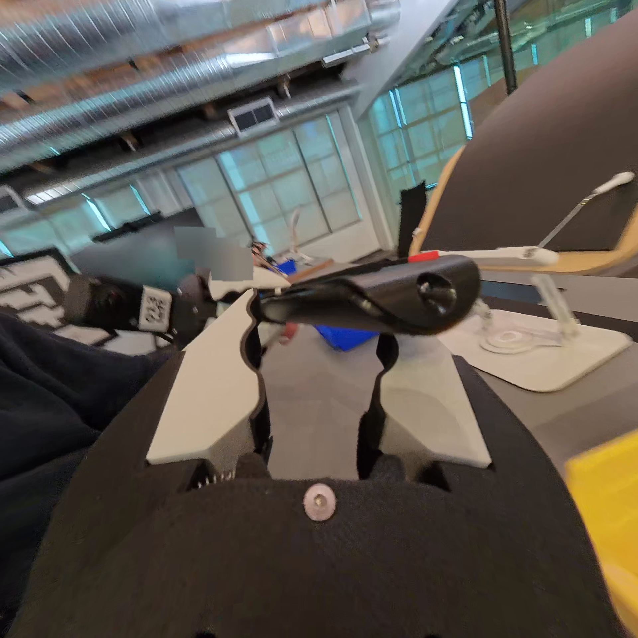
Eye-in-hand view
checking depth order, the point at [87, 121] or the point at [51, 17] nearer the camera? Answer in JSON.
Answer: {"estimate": "point at [51, 17]"}
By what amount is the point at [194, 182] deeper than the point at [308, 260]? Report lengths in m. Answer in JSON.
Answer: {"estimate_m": 2.18}
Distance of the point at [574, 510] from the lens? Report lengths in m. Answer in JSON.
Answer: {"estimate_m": 0.05}
